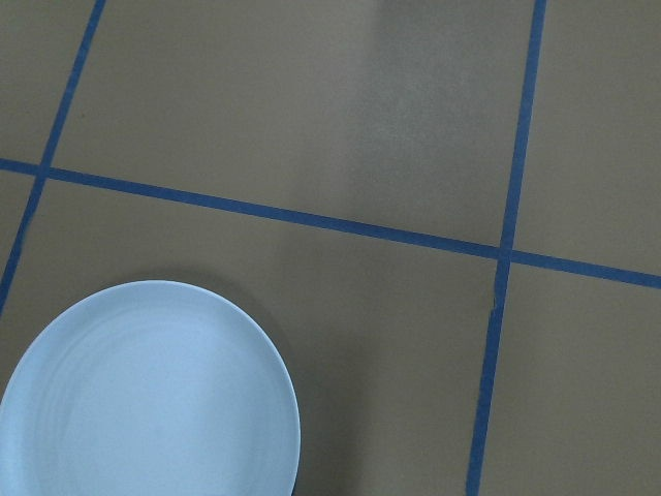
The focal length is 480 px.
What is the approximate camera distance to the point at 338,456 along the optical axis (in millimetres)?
366

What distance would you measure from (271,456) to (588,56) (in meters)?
0.425

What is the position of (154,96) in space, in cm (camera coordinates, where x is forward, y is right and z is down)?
(43.3, -16.1, -13.6)

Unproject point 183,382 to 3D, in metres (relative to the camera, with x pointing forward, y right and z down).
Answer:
(0.380, -0.118, 0.109)

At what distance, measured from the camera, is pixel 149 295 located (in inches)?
14.93

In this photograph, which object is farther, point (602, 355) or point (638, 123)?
point (638, 123)

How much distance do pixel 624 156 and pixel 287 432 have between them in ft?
1.153

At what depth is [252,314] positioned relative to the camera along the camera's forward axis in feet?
1.282

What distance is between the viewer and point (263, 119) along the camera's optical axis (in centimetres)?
42.2

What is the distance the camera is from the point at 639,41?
1.364 ft

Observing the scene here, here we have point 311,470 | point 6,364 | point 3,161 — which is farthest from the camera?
point 3,161

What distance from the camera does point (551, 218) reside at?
390 millimetres

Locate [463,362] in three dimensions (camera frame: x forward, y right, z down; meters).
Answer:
(0.373, 0.103, 0.090)

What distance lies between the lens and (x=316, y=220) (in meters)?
0.401

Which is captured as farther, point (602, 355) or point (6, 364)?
point (6, 364)

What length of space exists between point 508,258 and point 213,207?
24.9 centimetres

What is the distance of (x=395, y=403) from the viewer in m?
0.371

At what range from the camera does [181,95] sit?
432 mm

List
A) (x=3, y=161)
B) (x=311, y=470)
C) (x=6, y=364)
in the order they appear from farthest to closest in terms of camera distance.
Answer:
1. (x=3, y=161)
2. (x=6, y=364)
3. (x=311, y=470)

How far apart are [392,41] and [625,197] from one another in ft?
0.780

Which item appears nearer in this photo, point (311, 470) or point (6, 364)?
point (311, 470)

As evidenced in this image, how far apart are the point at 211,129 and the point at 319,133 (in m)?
0.097

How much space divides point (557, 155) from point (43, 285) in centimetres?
44.7
